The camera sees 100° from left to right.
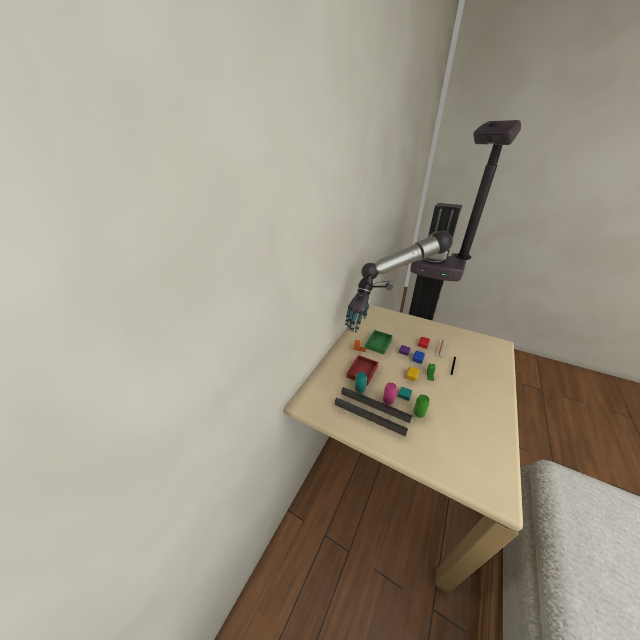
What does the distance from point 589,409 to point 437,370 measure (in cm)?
165.0

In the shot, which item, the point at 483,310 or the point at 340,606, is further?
the point at 483,310

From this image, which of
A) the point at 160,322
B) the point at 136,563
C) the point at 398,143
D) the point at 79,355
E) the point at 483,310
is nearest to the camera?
the point at 79,355

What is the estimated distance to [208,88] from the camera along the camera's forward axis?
1.473 feet

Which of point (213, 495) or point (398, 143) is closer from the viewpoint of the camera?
point (213, 495)

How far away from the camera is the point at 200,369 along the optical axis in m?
0.606

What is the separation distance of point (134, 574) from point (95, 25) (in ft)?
3.222

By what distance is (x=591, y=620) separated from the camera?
69.8 cm

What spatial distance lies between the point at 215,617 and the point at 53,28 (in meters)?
1.641

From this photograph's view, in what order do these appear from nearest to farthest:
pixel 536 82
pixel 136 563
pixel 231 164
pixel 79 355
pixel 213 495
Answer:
pixel 79 355 → pixel 231 164 → pixel 136 563 → pixel 213 495 → pixel 536 82

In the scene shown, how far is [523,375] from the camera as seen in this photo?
2.190 metres

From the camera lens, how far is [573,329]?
84.50 inches

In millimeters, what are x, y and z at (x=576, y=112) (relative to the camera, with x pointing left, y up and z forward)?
(-1525, 1233, 1574)

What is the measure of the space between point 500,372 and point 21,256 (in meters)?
1.474

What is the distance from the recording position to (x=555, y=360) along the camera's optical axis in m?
2.327

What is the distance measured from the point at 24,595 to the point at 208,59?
2.967 feet

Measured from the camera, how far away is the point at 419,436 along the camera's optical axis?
93.4cm

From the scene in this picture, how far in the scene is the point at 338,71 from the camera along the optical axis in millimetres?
755

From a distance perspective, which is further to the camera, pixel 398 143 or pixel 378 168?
pixel 398 143

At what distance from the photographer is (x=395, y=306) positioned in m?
2.640

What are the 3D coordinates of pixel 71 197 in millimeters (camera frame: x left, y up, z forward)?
(316, 156, 336)

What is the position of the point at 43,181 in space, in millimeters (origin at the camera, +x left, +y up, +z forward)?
(325, 163, 311)

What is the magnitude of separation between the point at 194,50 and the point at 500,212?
2.249 metres
